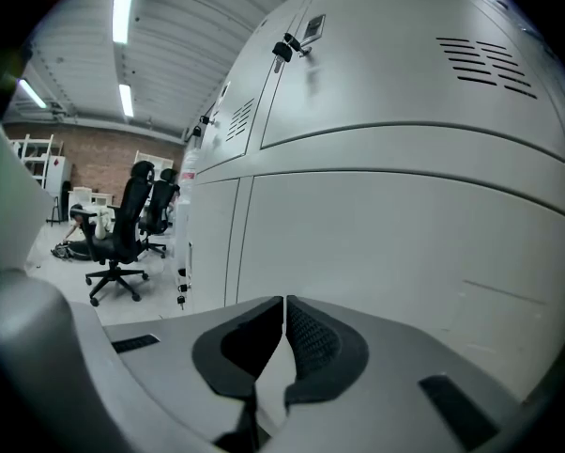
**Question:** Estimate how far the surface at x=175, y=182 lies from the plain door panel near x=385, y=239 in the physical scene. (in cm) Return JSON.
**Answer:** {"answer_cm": 264.4}

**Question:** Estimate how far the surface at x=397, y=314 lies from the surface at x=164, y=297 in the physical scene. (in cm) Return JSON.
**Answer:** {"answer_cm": 165.0}

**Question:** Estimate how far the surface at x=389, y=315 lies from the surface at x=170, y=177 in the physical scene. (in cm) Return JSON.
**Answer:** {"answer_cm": 255.6}

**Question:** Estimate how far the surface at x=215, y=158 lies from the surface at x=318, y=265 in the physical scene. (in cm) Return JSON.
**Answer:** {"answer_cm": 28.9}

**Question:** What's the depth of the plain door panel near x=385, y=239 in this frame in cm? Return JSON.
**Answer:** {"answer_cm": 7.1}

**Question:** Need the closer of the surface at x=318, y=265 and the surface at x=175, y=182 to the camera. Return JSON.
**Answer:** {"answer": "surface at x=318, y=265"}

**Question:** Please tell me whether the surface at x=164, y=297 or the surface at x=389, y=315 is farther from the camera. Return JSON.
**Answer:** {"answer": "surface at x=164, y=297"}

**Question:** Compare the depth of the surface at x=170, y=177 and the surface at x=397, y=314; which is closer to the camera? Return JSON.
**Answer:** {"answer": "surface at x=397, y=314"}

